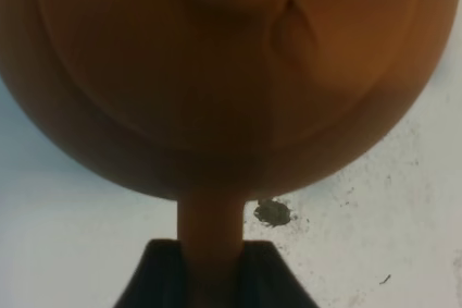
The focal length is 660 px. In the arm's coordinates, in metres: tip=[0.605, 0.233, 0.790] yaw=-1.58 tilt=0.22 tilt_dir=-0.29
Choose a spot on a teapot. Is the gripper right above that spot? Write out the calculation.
Teapot: at (214, 2)
Spot straight below the gripper: (216, 265)
Error right in the picture ≈ -0.002 m
Error up in the picture ≈ 0.049 m
Picture right, in the arm's axes = (cos(yaw), sin(yaw)) = (cos(-1.58), sin(-1.58)) = (-0.009, -1.000)
Picture up, in the arm's axes = (-sin(yaw), cos(yaw)) = (1.000, -0.009)
Move = error right * picture right + error up * picture up = -0.002 * (-0.009, -1.000) + 0.049 * (1.000, -0.009) = (0.049, 0.002) m
Goal = tip + move = (0.605, 0.233) + (0.049, 0.002) = (0.654, 0.235) m
Distance to move = sqrt(0.049^2 + 0.002^2) = 0.049 m
Lined up (within 0.02 m)? 0.049 >= 0.02, so no
